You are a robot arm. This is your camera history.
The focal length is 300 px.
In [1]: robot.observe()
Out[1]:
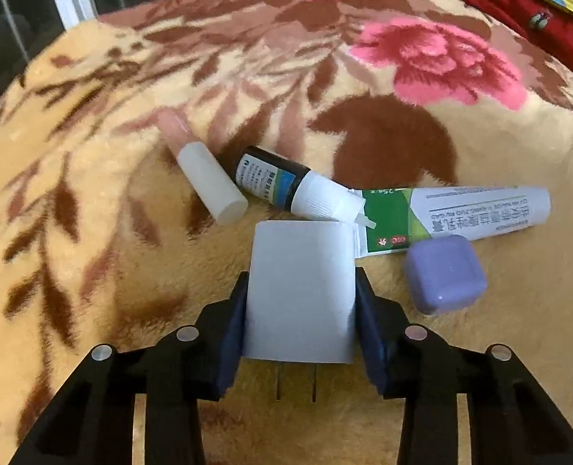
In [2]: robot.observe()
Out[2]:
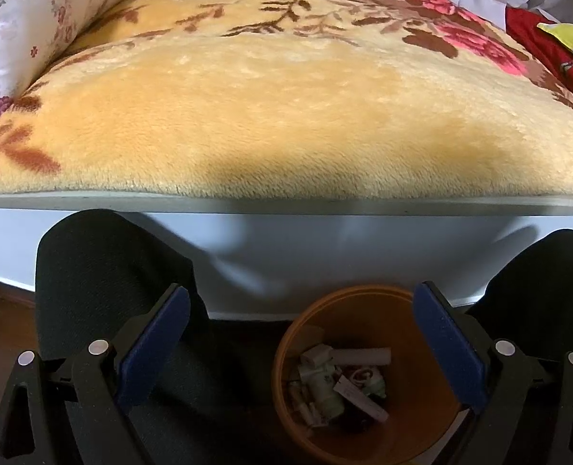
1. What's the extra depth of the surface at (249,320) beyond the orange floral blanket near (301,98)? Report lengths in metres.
That's about 0.349 m.
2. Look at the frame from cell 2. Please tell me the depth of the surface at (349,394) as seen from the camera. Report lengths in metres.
Roughly 0.447 m from the viewpoint.
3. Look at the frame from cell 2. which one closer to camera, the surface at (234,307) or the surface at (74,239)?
The surface at (74,239), by the look of it.
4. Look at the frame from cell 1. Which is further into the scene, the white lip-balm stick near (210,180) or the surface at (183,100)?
The surface at (183,100), it's more distant.
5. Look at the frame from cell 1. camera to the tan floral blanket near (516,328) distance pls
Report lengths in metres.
The depth is 0.095 m.
